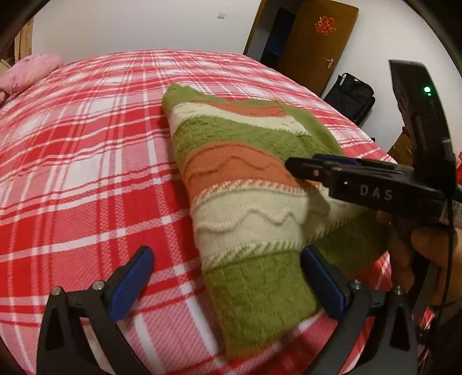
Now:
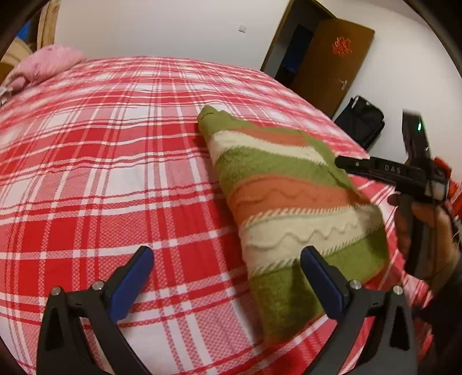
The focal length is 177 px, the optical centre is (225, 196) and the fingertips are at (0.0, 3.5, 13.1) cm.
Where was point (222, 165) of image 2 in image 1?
[178, 137]
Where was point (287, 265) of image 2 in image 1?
[252, 253]
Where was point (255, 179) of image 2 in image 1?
[211, 147]
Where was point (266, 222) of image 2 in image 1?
[222, 197]
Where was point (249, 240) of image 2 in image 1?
[200, 221]
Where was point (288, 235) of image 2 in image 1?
[253, 212]
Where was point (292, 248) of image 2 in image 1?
[259, 231]
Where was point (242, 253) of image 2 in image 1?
[194, 238]
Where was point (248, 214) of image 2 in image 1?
[200, 188]
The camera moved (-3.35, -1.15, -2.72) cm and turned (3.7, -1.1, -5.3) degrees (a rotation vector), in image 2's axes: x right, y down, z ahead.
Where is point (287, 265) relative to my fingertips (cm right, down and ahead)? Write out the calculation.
In image 1: (252, 253)
Lens distortion: too large to triangulate
Depth by eye ≈ 11.2 cm
Right of the camera ≈ 4.3 cm
Down from the camera ≈ 4.8 cm
From the fingertips = (right, down, depth) − fingertips = (4.3, 4.8, 11.2) − (0.0, 3.5, 13.1) = (4.3, 1.3, -1.9) cm
Between the fingers? maybe
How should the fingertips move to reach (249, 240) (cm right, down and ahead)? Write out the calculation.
In image 1: (200, 221)
Lens distortion: small
Corrected for the turn = (200, 221) rotated by (-3.7, 1.1, 5.3) degrees = (200, 230)
Parallax in x = 200 − 249 = -49 px
Pixels from centre = 200 − 225 = -25 px
Depth = (focal length × move right − pixels from centre × move ahead) / parallax = (177 × (-3.35) − (-25) × (-2.72)) / (-49) = (-592.95 − 68) / (-49) = -660.95 / (-49) = 13.5 cm
Right of the camera = (x − centre x) × depth / focal length = (249 − 225) × 13.5 / 177 = 1.8 cm
Down from the camera = (y − centre y) × depth / focal length = (240 − 196) × 13.5 / 177 = 3.4 cm
From the fingertips = (right, down, depth) − fingertips = (1.8, 3.4, 13.5) − (0.0, 3.5, 13.1) = (1.8, -0.1, 0.4) cm
Between the fingers? yes
